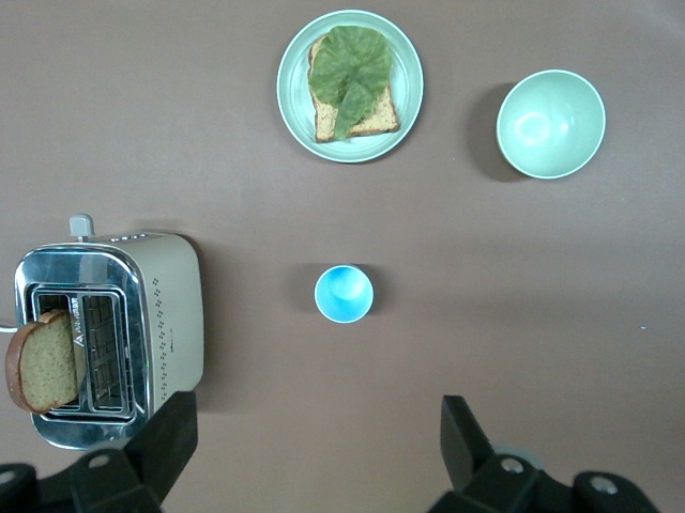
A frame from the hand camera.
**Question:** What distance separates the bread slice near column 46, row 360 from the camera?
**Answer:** 45.5 cm

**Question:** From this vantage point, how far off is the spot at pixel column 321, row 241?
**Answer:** 62.2 cm

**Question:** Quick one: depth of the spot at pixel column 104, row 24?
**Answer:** 59.1 cm

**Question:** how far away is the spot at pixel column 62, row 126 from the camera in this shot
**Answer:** 61.6 cm

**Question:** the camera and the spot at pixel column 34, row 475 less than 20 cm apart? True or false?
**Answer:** true

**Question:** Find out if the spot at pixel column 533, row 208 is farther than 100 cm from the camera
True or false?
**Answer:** false

